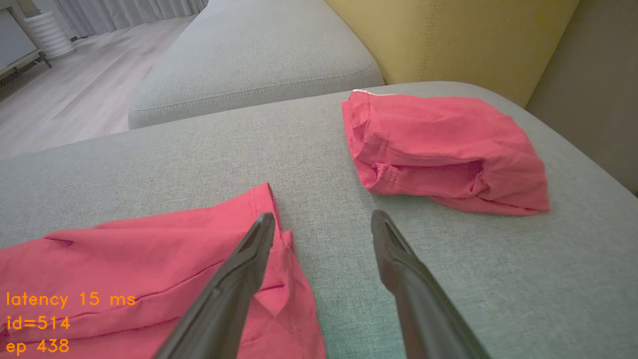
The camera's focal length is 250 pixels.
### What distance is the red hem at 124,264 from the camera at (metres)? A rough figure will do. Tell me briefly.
Estimated at 0.16 m.

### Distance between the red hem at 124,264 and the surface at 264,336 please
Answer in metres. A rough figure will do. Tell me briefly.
Close to 0.11 m.

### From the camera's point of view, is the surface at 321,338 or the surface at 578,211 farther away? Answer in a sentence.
The surface at 578,211 is deeper.

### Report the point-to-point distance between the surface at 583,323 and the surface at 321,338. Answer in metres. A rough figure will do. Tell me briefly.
approx 0.15 m

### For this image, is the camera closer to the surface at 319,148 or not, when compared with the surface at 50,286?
no

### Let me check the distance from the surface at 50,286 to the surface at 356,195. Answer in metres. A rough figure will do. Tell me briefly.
Around 0.23 m.

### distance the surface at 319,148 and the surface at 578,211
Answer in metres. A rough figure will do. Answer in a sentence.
It's about 0.22 m.

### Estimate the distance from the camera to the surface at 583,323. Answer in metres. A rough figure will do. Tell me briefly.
Close to 0.13 m.

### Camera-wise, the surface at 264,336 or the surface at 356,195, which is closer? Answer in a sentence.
The surface at 264,336 is nearer.

